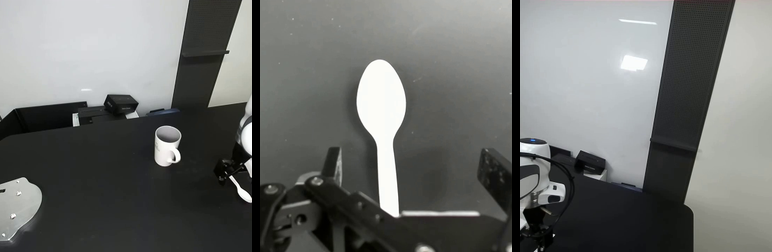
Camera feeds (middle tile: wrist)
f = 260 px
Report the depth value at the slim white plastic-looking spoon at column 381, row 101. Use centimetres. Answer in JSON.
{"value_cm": 17}
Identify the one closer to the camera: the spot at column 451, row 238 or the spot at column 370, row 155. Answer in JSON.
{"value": "spot at column 451, row 238"}
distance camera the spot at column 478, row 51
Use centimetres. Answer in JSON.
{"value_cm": 18}
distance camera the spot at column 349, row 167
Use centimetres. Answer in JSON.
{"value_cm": 19}
